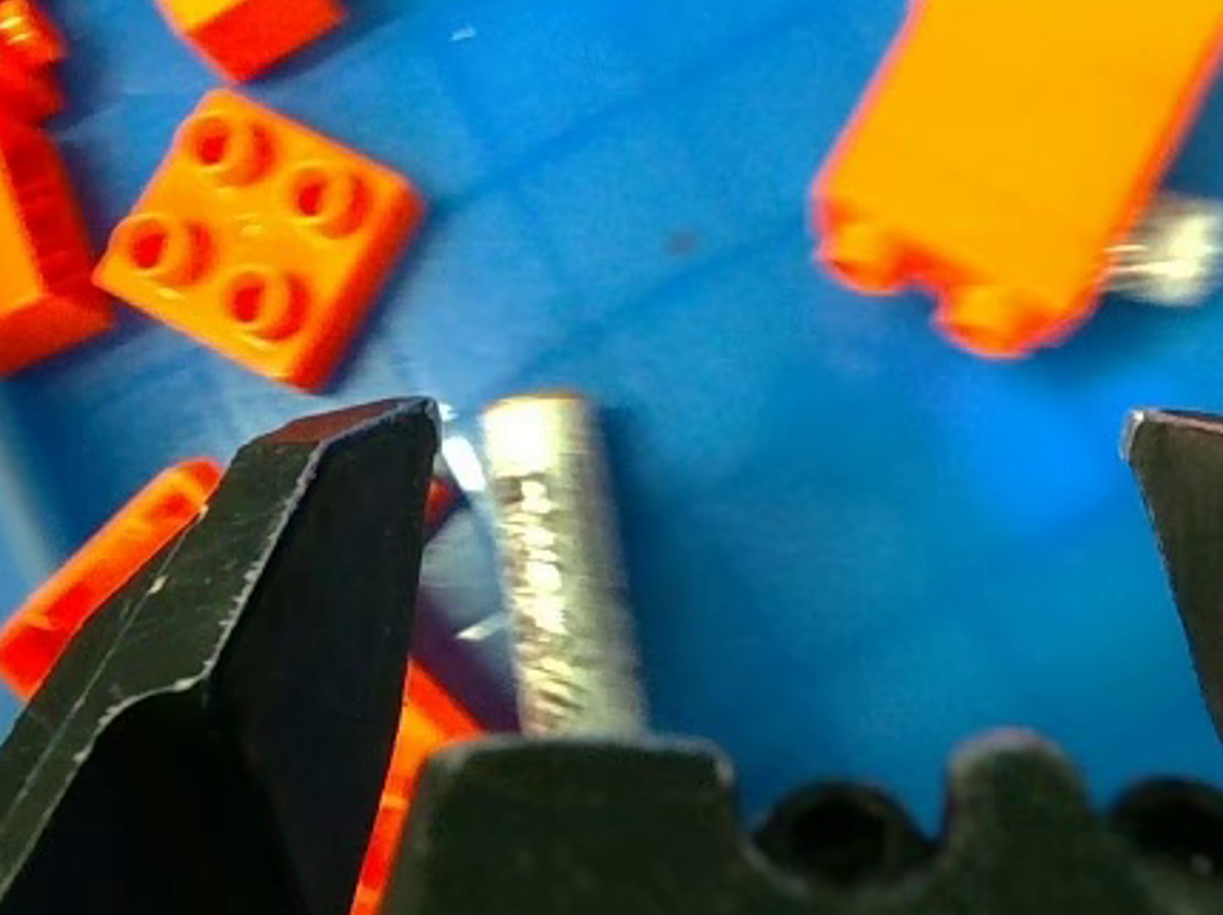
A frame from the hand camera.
estimated width of the adjacent orange brick near [260, 243] = 31 millimetres
the adjacent orange brick near [260, 243] depth from viewpoint = 140 millimetres
